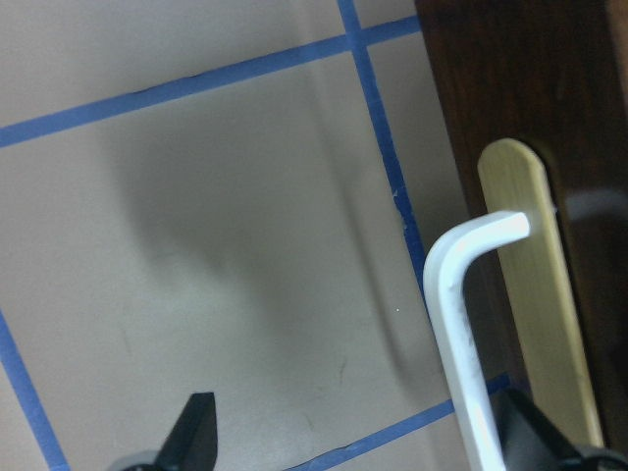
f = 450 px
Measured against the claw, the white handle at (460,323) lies right.
